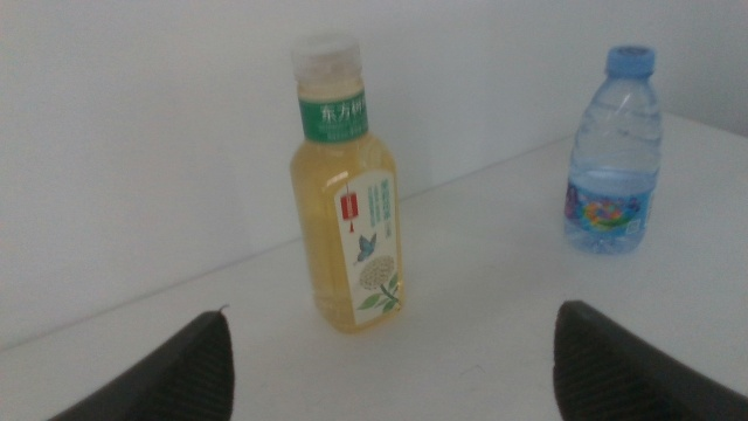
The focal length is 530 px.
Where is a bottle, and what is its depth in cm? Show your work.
Location: (614, 168)
Endpoints: (604, 253), (629, 46)
Size in the image = sqrt((629 - 604)^2 + (253 - 46)^2) = 209 px
Physical size ≈ 16.3 cm
Depth = focal length * physical size / size in the image = 530 * 16.3 / 209 = 41.3 cm
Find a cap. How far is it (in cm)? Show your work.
Location: (333, 63)
Endpoints: (292, 61), (359, 53)
Size in the image = sqrt((359 - 292)^2 + (61 - 53)^2) = 67 px
Physical size ≈ 3.9 cm
Depth = focal length * physical size / size in the image = 530 * 3.9 / 67 = 30.9 cm
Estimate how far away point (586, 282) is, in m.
0.432
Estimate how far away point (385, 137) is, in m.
0.521
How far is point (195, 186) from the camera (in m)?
0.441
